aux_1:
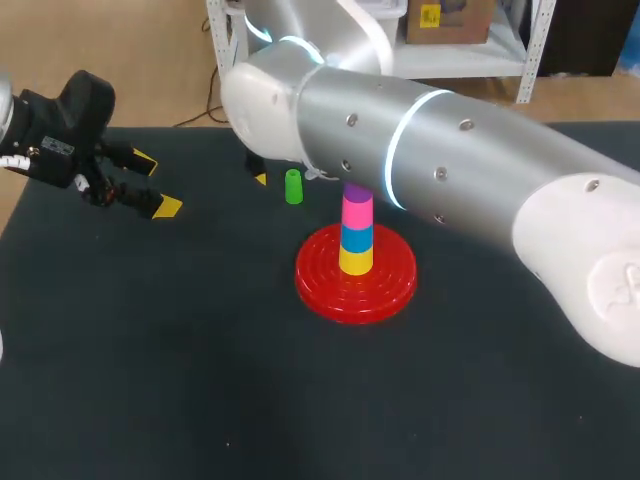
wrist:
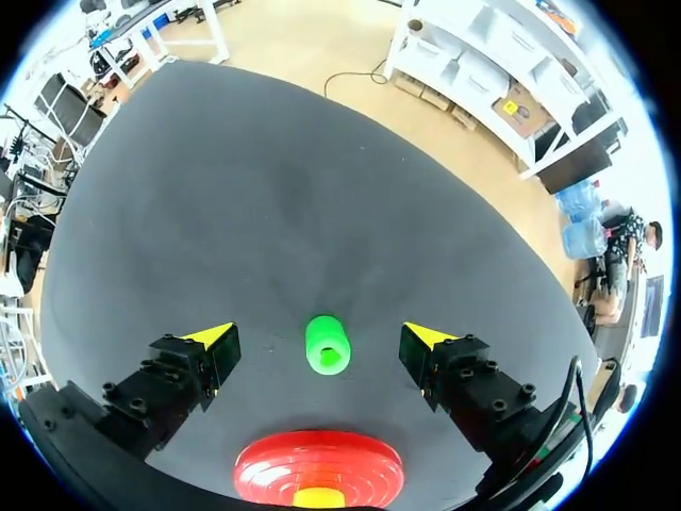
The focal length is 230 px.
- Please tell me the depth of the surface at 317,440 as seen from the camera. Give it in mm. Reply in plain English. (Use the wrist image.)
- From where the picture was taken, the surface at 317,440 is about 135 millimeters away.
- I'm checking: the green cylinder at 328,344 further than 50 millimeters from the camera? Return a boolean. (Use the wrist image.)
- true
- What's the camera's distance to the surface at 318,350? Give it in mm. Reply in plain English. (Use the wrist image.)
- Relative to the camera, the surface at 318,350 sits at a depth of 108 millimeters.
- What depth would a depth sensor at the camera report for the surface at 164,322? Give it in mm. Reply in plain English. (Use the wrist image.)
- In camera coordinates, the surface at 164,322 has a depth of 151 millimeters.
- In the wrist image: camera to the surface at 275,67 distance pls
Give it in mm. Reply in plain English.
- Measured from the camera, the surface at 275,67 is 1064 millimeters away.
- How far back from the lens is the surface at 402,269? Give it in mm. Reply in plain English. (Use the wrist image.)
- Seen from the camera, the surface at 402,269 lies at a depth of 165 millimeters.
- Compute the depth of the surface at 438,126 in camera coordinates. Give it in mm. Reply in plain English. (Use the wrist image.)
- Measured from the camera, the surface at 438,126 is 1013 millimeters away.
